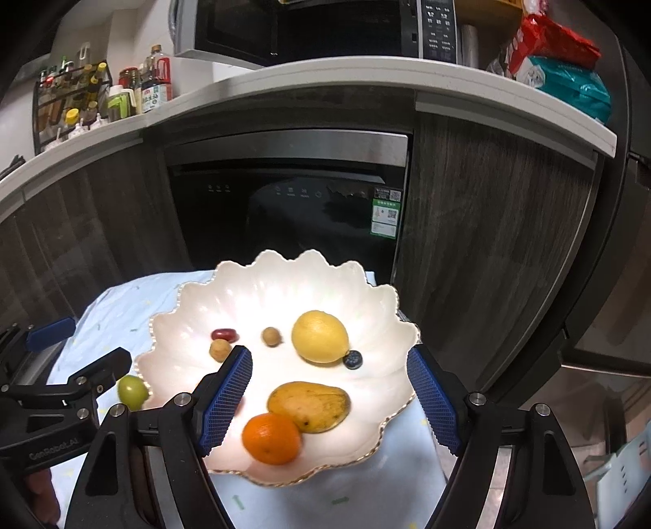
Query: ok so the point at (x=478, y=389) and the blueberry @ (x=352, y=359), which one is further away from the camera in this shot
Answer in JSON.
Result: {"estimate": "point at (x=478, y=389)"}
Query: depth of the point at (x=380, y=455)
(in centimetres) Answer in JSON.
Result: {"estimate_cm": 18.7}
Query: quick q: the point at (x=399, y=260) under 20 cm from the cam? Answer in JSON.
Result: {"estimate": false}
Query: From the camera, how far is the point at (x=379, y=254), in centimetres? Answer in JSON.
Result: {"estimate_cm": 44.9}
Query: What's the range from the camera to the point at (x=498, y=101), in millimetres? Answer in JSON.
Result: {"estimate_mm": 203}
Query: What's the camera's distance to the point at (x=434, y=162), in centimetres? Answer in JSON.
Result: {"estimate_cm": 31.9}
